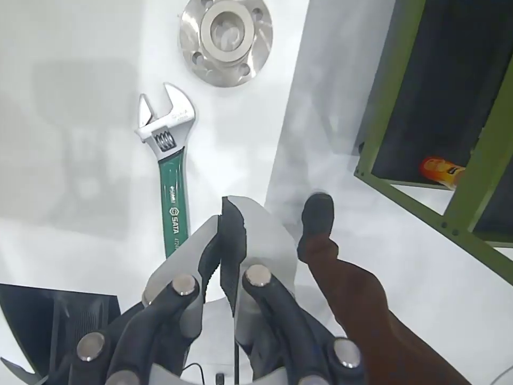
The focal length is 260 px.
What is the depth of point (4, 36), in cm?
15.1
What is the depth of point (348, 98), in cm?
72.4
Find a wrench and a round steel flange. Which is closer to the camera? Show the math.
Wrench: at (164, 133), depth ≈ 17.3 cm
Round steel flange: at (226, 24), depth ≈ 13.9 cm
Comparison: 13.9 < 17.3
Closer: round steel flange
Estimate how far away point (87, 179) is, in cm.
19.7
